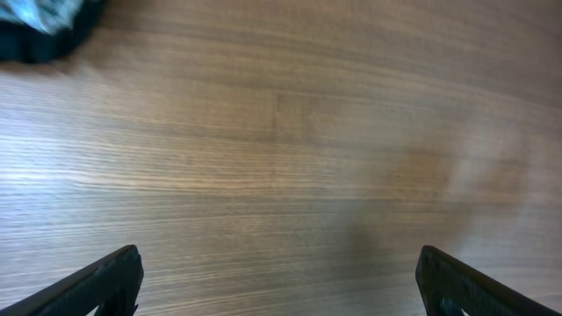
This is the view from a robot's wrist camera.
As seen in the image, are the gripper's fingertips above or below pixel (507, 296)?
Above.
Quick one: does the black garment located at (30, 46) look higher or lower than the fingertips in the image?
Higher.
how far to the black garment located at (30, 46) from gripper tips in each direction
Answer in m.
0.171m to the left, 0.056m up, 0.135m forward.
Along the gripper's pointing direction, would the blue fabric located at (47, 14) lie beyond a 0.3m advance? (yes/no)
No.
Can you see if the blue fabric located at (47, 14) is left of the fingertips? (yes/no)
Yes.
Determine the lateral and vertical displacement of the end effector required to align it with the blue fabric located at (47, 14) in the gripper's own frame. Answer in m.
0.144m to the left, 0.076m up.
